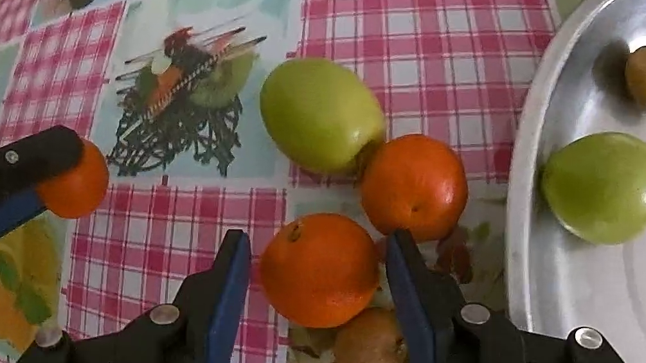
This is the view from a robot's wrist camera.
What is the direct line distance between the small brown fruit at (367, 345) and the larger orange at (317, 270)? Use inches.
It's about 1.2 inches.
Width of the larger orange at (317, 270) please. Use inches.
1.5 inches
